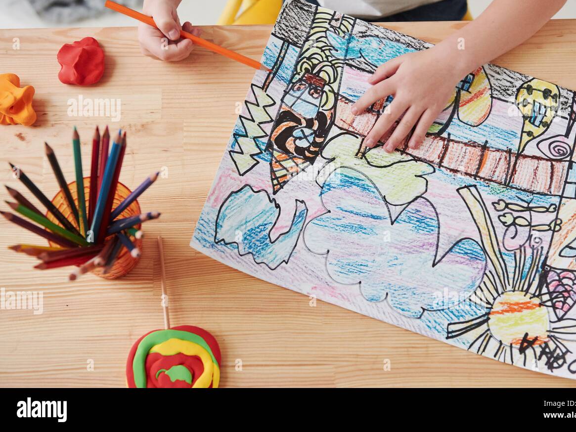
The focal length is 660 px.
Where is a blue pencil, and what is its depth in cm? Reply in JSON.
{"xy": [106, 185], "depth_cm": 55.8}
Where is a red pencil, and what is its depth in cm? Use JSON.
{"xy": [111, 193], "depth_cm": 56.6}
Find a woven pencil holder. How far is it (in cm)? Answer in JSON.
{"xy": [130, 211], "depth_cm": 62.9}
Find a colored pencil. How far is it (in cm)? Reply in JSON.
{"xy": [188, 36], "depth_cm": 72.0}
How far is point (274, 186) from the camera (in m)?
0.685
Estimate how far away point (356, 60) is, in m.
0.730
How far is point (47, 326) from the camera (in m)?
0.657
